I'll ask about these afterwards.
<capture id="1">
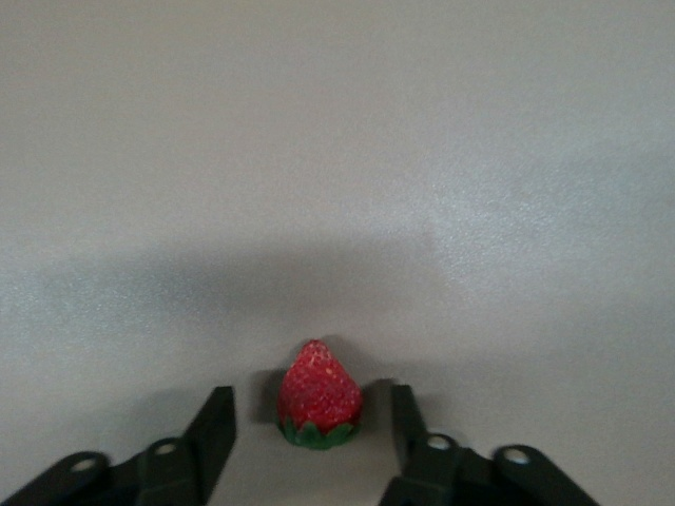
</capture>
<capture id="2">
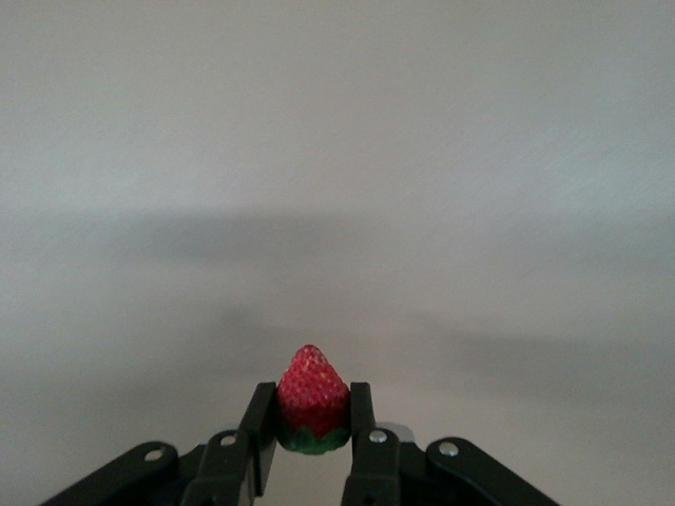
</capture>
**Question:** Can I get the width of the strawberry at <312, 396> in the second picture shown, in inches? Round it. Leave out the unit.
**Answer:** 1

